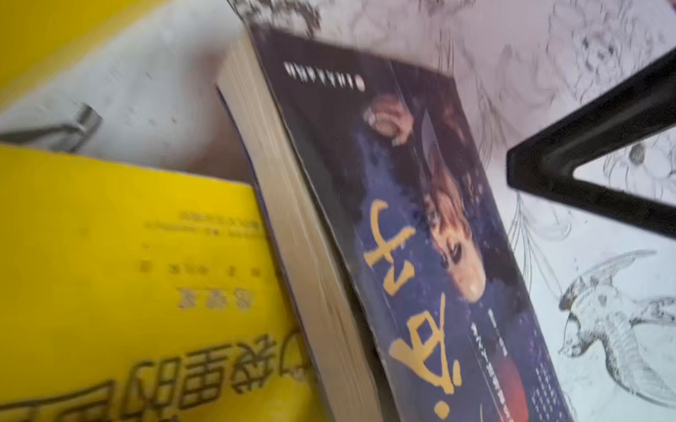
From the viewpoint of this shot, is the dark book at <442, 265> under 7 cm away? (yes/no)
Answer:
No.
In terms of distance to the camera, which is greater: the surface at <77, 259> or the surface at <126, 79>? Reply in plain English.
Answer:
The surface at <126, 79> lies farther out.
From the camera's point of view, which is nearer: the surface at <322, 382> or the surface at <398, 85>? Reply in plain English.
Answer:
The surface at <322, 382> is the nearer one.
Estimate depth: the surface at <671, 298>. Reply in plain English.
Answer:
Its depth is about 26.5 cm.
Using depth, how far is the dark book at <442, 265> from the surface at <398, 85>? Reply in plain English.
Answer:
Approximately 8.5 cm.
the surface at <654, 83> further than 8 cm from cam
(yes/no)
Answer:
Yes.
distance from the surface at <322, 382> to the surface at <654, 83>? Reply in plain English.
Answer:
Roughly 13.8 cm.
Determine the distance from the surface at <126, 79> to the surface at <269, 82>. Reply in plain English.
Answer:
9.5 cm
